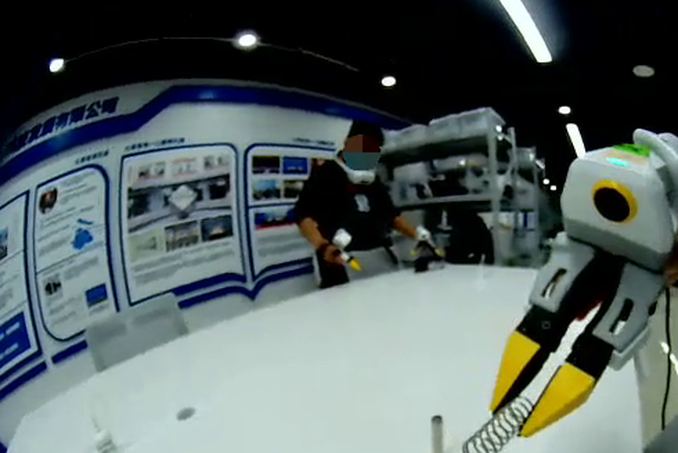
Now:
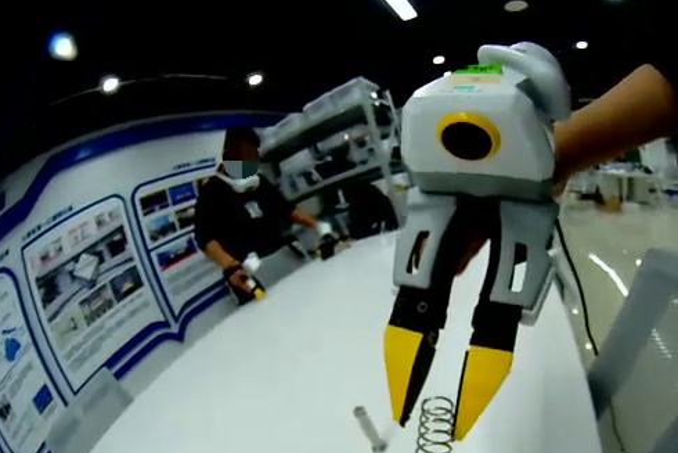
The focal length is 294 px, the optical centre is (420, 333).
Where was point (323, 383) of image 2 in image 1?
[396, 382]
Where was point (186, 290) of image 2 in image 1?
[272, 255]
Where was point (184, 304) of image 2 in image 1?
[266, 267]
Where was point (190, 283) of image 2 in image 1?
[277, 250]
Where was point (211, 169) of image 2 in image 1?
[329, 152]
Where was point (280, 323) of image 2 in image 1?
[363, 316]
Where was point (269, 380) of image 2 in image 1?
[341, 362]
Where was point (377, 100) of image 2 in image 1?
[500, 134]
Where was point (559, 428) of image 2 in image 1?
out of view
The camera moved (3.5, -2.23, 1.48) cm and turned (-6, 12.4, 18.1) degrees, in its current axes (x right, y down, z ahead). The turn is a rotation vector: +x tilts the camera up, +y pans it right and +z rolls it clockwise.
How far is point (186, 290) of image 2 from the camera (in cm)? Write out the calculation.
Match in image 1: (272, 255)
Lens distortion: too large to triangulate
Estimated depth ≈ 171.1 cm
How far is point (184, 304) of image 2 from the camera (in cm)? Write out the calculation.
Match in image 1: (266, 267)
Lens distortion: too large to triangulate
Estimated depth ≈ 170.1 cm
